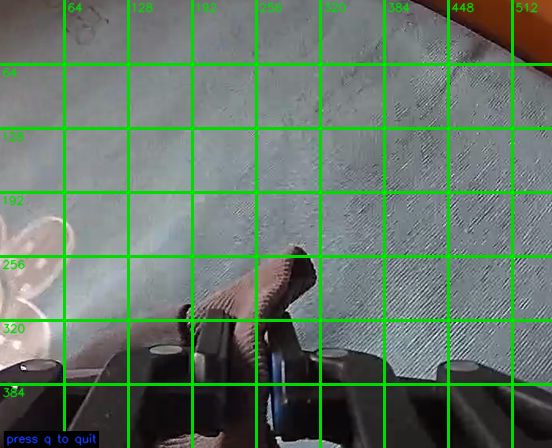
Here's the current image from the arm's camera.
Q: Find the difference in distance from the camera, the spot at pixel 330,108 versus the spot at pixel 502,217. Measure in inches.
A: 2.1 in.
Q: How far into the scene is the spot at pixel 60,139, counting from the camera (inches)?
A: 14.0 in, roughly.
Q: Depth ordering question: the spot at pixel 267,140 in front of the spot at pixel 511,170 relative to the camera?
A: no
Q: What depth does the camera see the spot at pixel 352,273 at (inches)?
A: The spot at pixel 352,273 sits about 9.8 in away.
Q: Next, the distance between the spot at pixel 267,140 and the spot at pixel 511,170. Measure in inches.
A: approx 4.7 in
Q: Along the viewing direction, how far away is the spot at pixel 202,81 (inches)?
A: I'd estimate 13.1 in.
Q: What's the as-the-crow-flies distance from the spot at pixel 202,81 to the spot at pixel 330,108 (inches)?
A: approx 3.3 in
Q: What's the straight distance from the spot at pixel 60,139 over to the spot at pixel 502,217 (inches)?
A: That's roughly 10.5 in.
